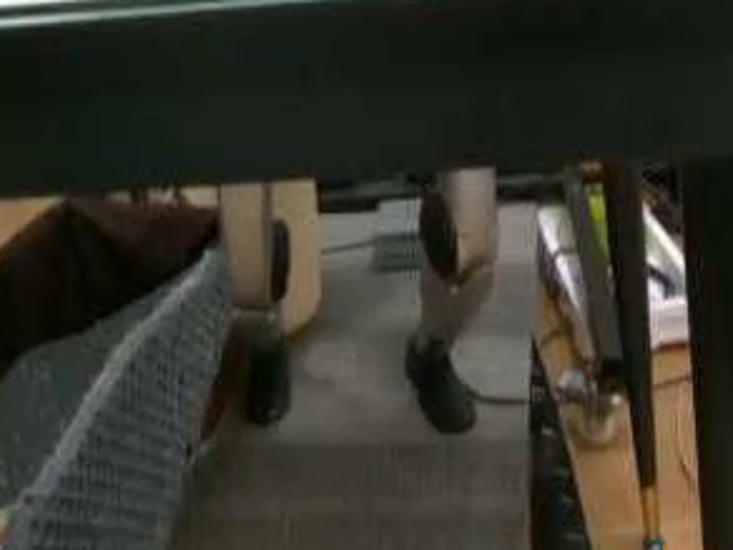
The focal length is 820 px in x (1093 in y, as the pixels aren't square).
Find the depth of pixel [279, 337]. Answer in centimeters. 136.0 centimeters.
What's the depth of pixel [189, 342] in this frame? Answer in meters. 0.103 meters.
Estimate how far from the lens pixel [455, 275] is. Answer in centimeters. 107.1 centimeters.
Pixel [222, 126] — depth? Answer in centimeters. 23.9 centimeters.
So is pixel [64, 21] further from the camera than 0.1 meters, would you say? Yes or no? Yes.
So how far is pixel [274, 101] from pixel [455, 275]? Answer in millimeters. 851 millimeters.
